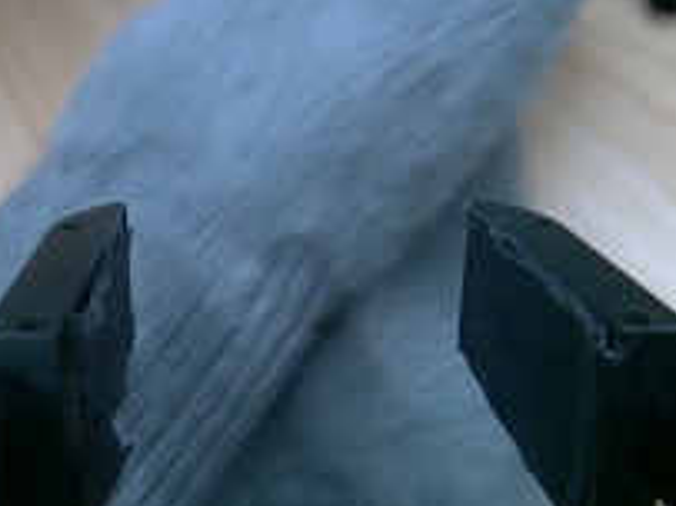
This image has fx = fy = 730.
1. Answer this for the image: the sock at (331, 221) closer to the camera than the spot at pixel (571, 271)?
nope
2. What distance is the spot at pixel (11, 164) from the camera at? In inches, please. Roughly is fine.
8 inches
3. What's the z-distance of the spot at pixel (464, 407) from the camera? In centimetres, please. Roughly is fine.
16 centimetres
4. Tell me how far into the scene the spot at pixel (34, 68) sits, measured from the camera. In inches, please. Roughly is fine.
9 inches
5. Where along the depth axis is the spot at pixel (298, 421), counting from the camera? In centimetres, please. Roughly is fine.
16 centimetres
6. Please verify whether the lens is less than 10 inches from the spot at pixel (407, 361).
yep
